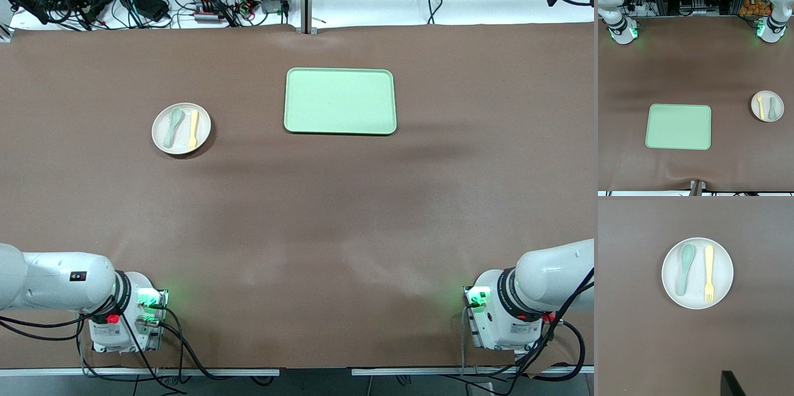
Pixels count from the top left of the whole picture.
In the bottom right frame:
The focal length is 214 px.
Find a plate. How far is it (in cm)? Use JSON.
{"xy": [696, 291], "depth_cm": 62.6}
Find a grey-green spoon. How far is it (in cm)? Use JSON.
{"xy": [684, 269], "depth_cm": 60.6}
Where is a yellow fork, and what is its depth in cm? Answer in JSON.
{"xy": [708, 273], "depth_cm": 60.7}
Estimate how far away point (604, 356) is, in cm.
67.5
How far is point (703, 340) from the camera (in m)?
0.659
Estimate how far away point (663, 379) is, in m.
0.687
